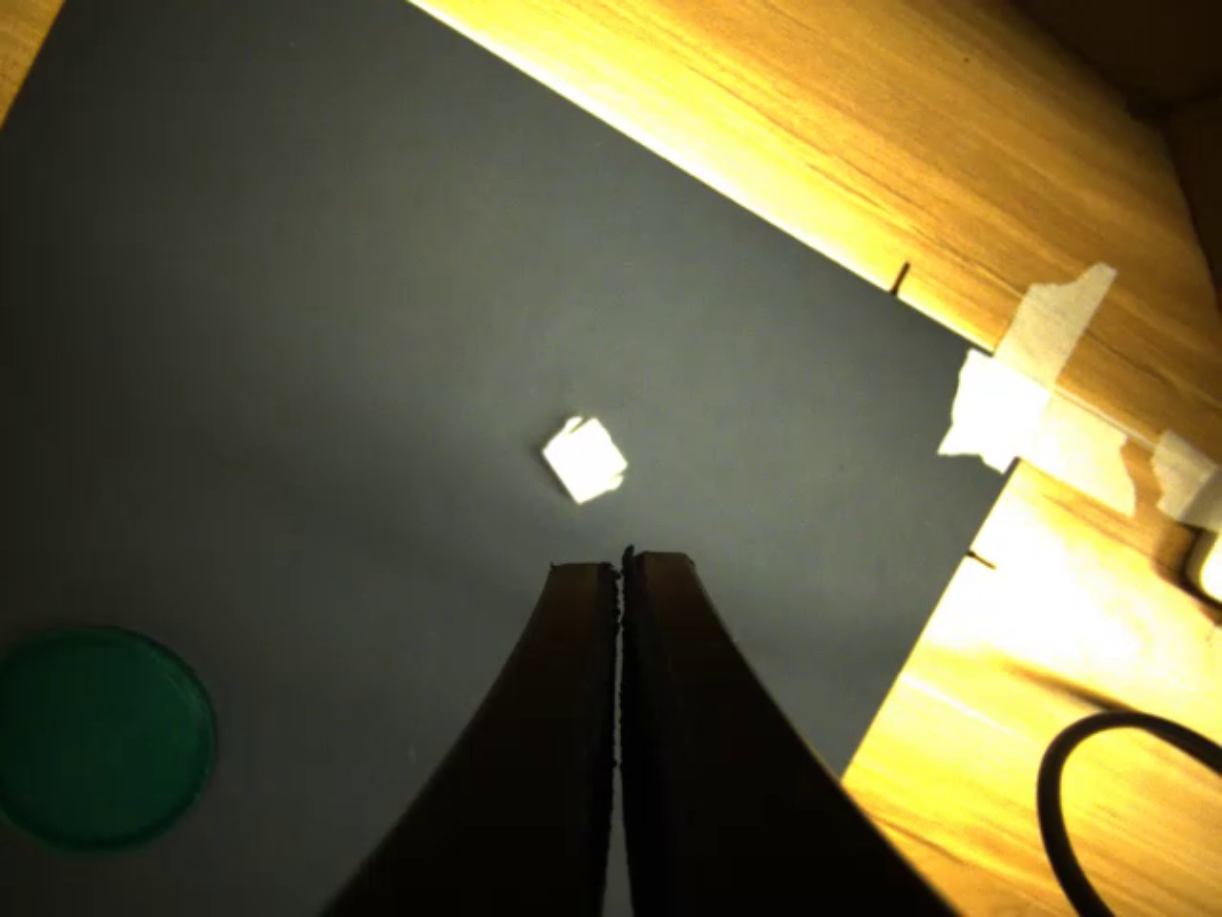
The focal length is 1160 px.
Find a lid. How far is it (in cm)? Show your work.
Pixel: (98, 740)
Opposite edges: (108, 627), (108, 851)
Size in the image = 851 - 627 = 224 px
Real size ≈ 7.3 cm
Distance from the camera = focal length · real size / size in the image = 1160 · 7.3 / 224 = 37.8 cm
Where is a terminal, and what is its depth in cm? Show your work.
Pixel: (587, 461)
Opposite edges: (562, 427), (606, 493)
Size in the image = √((606 - 562)² + (493 - 427)²) = 79 px
Real size ≈ 2.7 cm
Distance from the camera = focal length · real size / size in the image = 1160 · 2.7 / 79 = 39.6 cm
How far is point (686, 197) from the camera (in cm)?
37.9
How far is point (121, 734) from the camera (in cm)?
36.9
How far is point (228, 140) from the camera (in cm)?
35.9
